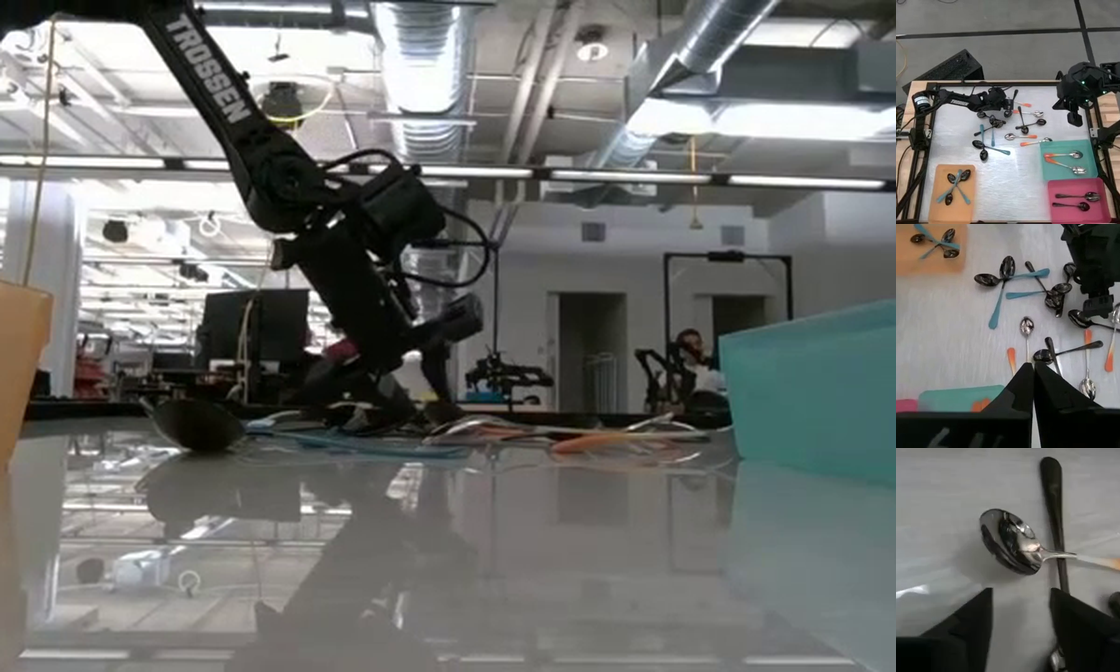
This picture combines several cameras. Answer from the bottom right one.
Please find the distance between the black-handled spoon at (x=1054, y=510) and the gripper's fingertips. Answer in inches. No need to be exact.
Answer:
3 in.
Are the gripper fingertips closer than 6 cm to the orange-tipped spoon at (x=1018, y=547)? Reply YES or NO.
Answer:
YES.
